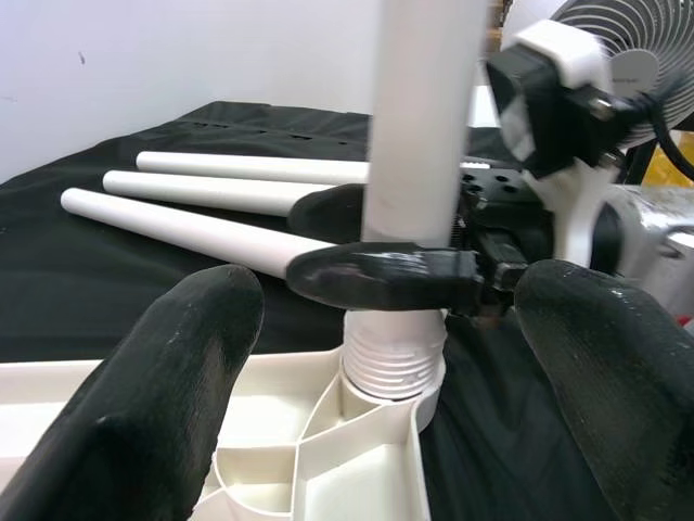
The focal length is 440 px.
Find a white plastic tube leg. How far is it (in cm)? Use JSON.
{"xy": [264, 250], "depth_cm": 31.7}
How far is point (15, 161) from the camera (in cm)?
47.7
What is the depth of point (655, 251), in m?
0.188
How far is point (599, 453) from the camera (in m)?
0.073
